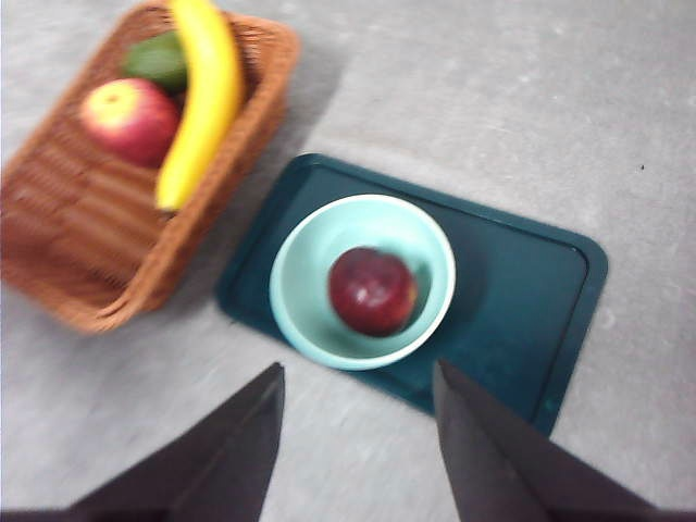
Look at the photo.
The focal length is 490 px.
Verify: width of the pale green bowl > 0.07 meters?
yep
How much jaw opening does the plum require? Round it. Answer in a sentence.
Edge to edge, the plum spans 0.06 meters.
Which one's nearer, the dark rectangular tray or the banana? Answer in a sentence.
Between the dark rectangular tray and the banana, the lens is nearest to the dark rectangular tray.
